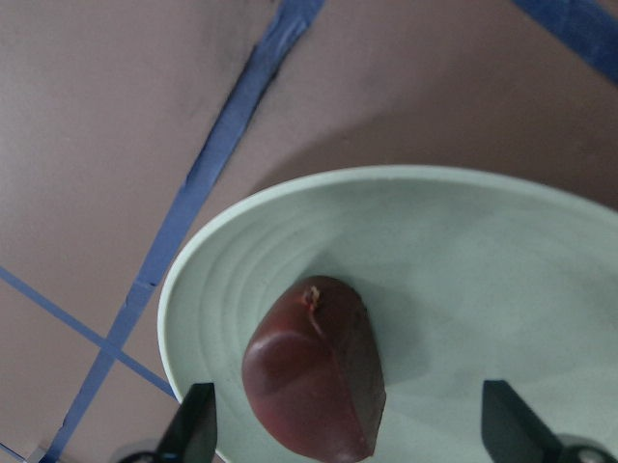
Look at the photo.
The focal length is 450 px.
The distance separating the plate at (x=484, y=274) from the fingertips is 64 mm.
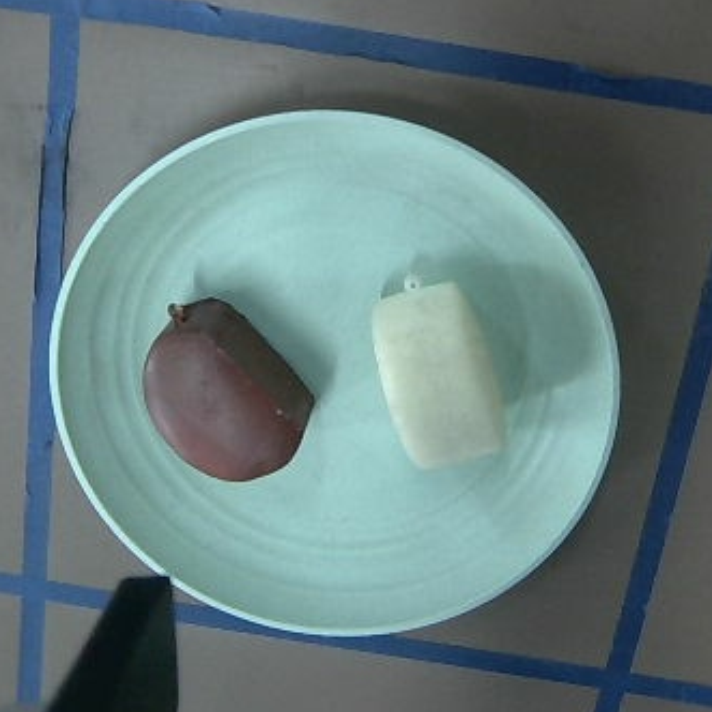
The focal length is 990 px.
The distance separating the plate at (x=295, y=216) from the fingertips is 211 mm.
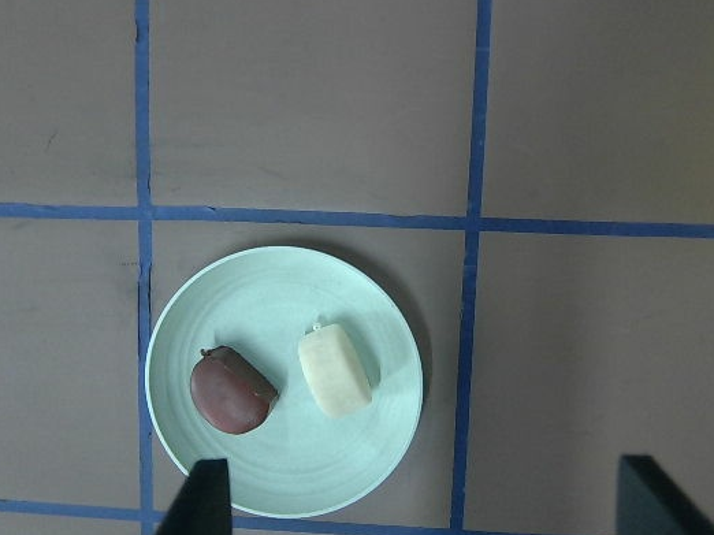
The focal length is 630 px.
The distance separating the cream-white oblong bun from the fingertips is 278 mm.
